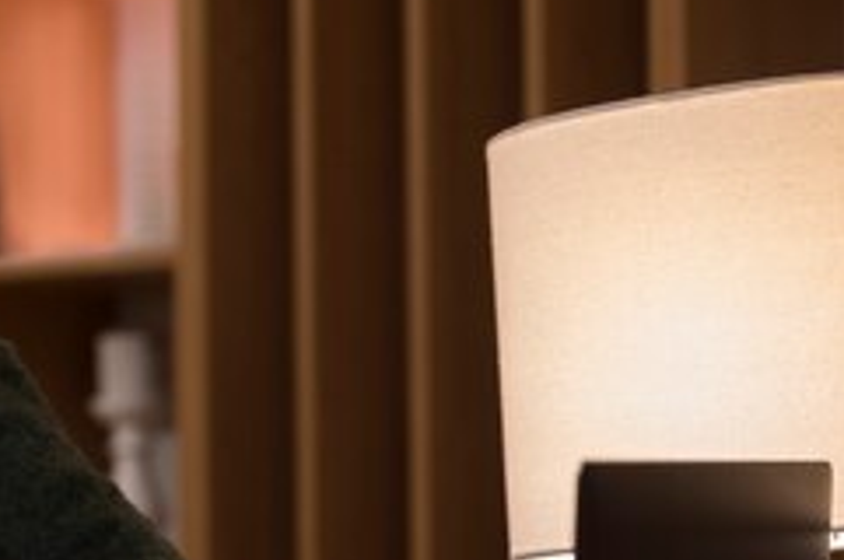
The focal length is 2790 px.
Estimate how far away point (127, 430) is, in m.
3.611
